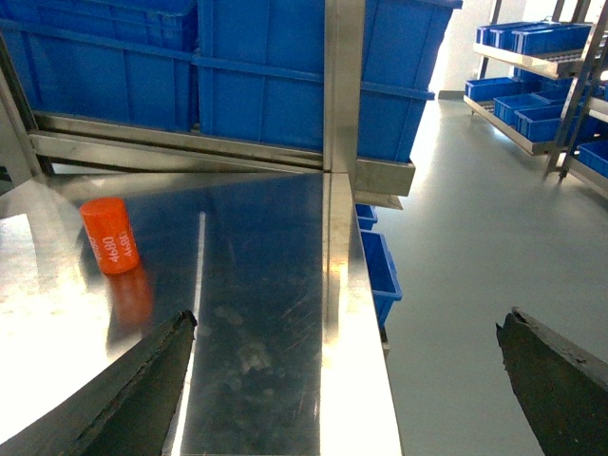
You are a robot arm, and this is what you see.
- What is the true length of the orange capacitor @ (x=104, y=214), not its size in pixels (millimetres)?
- 92 millimetres.
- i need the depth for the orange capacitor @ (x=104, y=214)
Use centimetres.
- 42.6 centimetres.
